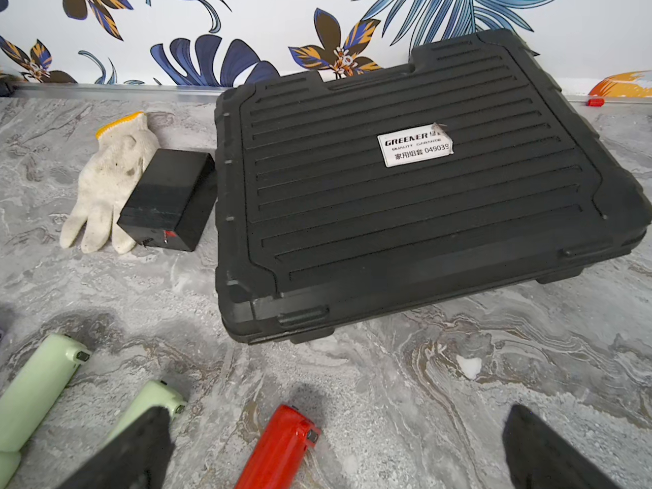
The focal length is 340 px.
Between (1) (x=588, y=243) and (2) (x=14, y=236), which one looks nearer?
(1) (x=588, y=243)

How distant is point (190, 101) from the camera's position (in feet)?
1.701

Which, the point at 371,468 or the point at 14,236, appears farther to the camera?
the point at 14,236

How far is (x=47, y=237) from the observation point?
42.6cm

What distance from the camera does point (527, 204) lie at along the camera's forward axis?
0.908 feet

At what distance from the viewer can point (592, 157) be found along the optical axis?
0.941ft

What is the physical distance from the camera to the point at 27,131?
530mm

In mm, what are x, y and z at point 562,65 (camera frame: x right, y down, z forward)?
(310, -219, 426)

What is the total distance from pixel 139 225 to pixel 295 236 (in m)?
0.179

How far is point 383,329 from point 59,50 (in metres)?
0.656

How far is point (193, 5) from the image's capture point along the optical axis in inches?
17.91

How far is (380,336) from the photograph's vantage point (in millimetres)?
320

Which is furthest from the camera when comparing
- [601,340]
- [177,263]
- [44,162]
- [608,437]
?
[44,162]

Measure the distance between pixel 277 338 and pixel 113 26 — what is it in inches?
20.06

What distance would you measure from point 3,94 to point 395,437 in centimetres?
79.2

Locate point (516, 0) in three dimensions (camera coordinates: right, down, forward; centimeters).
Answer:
(22.0, -26.2, 37.4)

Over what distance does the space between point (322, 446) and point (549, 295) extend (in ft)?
0.797

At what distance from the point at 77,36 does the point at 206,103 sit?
0.232 meters

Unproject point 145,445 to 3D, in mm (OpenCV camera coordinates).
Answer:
(-42, 43, 82)

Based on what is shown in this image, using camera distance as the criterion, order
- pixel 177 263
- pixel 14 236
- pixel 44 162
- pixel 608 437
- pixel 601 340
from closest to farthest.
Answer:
pixel 608 437 < pixel 601 340 < pixel 177 263 < pixel 14 236 < pixel 44 162

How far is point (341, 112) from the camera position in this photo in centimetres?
35.5

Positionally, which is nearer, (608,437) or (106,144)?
(608,437)

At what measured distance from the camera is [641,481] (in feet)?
0.809
